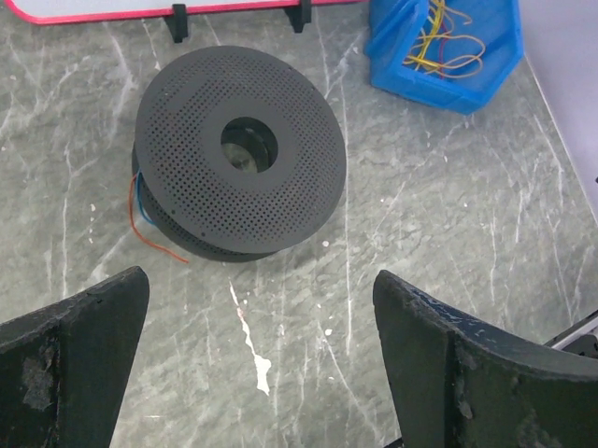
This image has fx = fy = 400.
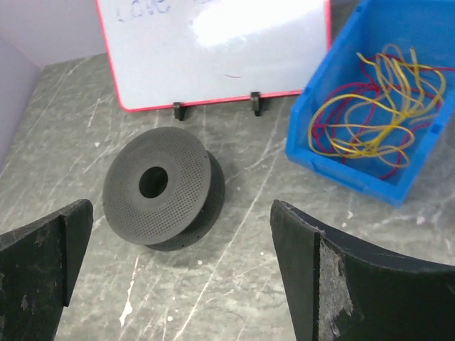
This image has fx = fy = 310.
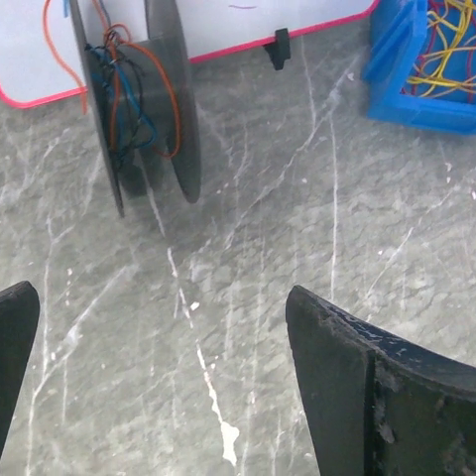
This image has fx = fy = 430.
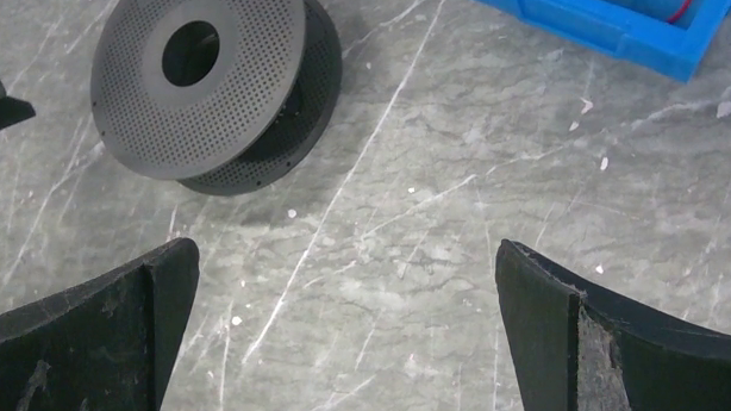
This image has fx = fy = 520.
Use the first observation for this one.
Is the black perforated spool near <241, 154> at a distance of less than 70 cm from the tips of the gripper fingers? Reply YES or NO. YES
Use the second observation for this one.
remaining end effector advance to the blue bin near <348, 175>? 15.9 cm
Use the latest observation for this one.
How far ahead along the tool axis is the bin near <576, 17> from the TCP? 19.3 cm
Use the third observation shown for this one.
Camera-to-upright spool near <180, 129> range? 33.7 cm
